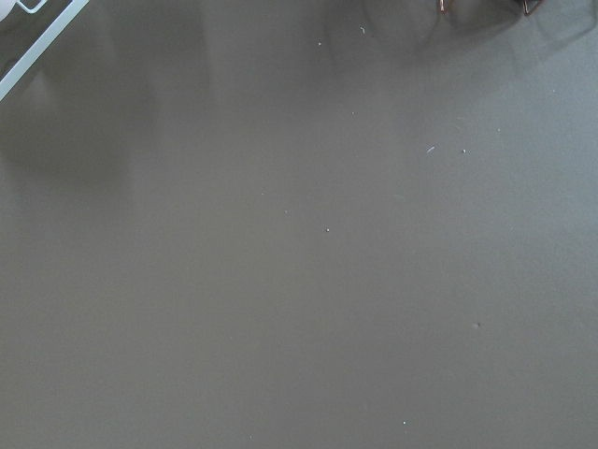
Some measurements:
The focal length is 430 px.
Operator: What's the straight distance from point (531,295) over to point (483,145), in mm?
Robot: About 148 millimetres, straight-line.
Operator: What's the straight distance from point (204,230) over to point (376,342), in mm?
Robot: About 184 millimetres, straight-line.
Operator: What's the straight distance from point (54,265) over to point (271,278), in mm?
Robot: About 190 millimetres, straight-line.
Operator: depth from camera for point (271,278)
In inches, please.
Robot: 15.4 inches from the camera.
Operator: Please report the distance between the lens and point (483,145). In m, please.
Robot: Roughly 0.421 metres.
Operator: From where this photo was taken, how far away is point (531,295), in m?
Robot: That's 0.404 metres.
